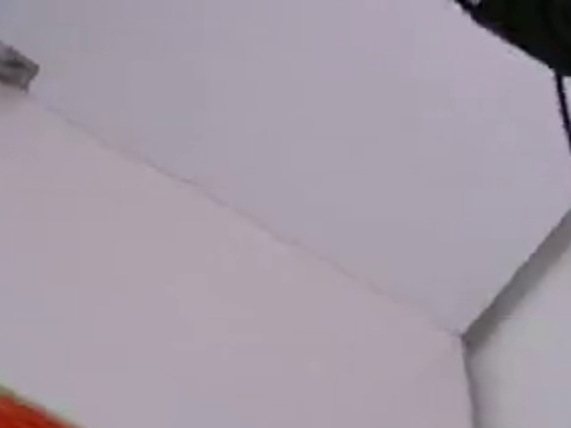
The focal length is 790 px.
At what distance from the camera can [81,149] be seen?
89.0 centimetres

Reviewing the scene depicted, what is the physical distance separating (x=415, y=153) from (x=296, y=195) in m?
0.150

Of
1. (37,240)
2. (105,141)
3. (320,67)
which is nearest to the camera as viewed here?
(37,240)

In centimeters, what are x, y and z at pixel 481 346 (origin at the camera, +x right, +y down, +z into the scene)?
(24.7, 16.6, 100.8)

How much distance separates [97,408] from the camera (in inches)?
24.96

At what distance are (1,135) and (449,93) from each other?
1.592 feet

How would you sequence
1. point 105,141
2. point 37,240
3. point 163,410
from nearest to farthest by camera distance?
1. point 163,410
2. point 37,240
3. point 105,141

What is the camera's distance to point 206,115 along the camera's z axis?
2.986 feet

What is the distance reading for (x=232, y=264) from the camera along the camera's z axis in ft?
2.886

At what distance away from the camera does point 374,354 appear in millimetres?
895

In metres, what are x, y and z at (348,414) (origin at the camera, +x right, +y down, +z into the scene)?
(0.062, 0.195, 0.793)

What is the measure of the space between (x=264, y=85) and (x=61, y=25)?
238mm

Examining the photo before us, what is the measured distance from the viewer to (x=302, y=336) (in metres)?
0.849

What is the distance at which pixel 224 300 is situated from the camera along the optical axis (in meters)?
0.821

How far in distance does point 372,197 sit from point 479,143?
14.0 centimetres

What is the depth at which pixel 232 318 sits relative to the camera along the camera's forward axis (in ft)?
2.645

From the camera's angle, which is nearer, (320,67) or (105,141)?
(320,67)

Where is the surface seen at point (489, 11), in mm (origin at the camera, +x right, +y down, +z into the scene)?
(75, -74, 280)

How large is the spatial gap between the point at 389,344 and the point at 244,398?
249mm

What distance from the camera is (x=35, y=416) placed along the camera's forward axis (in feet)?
1.941

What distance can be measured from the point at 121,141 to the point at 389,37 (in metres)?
0.337

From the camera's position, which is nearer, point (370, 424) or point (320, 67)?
point (370, 424)

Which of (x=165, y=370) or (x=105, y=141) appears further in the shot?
(x=105, y=141)
